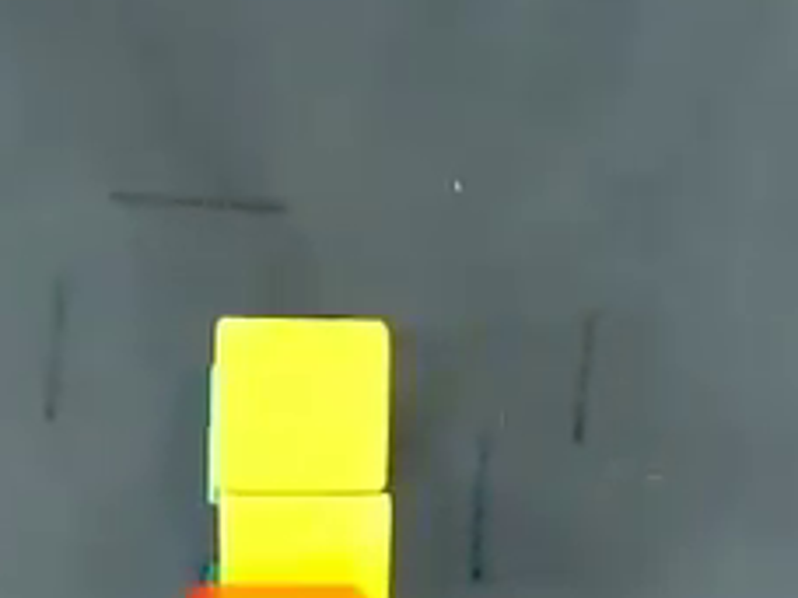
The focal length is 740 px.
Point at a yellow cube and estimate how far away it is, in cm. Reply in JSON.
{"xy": [302, 382], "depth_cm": 12.7}
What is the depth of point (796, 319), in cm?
22.9
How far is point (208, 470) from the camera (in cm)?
21.1
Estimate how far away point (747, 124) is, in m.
0.227
